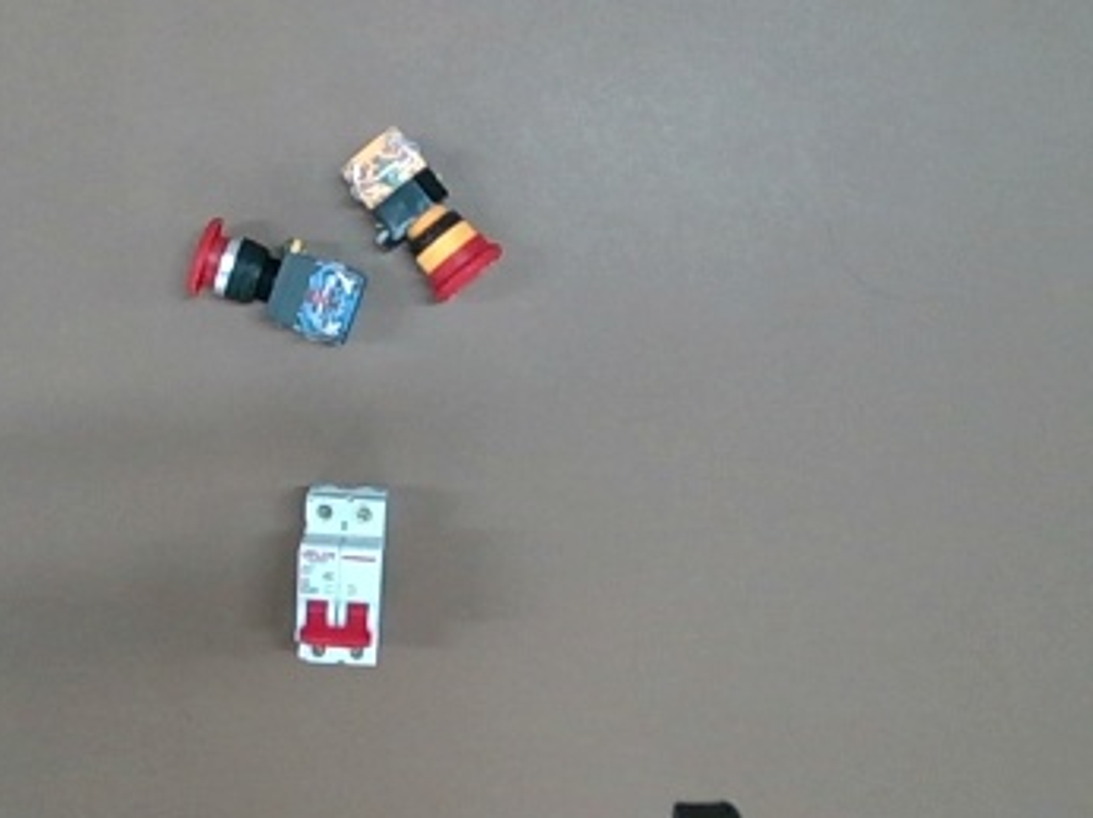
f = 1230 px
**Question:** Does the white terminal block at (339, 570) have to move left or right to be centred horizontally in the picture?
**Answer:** right

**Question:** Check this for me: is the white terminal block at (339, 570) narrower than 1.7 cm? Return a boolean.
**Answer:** false

